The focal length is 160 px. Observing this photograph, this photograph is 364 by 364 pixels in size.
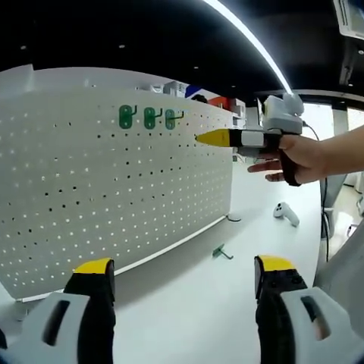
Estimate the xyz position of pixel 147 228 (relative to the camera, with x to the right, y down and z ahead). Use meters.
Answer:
(-0.076, 0.102, 0.336)

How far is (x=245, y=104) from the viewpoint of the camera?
16.152ft

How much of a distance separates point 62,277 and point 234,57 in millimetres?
3849

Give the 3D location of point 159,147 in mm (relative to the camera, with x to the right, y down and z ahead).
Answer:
(-46, -71, 324)

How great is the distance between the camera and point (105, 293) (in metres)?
0.063

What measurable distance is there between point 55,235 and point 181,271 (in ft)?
0.867

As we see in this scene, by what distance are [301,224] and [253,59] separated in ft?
11.917

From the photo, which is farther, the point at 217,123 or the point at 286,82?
the point at 286,82

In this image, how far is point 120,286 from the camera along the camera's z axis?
26.0cm

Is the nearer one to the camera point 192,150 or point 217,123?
point 192,150

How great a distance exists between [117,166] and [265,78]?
468.8cm

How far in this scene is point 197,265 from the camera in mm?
330

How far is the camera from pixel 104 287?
0.067 m

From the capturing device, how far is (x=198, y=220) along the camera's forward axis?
45.7 cm

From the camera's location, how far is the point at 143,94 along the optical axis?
273mm

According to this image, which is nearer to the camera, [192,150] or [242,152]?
[242,152]

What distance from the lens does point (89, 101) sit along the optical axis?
0.684 feet

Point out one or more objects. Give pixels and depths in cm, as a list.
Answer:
- white table (188, 303): 22.8 cm
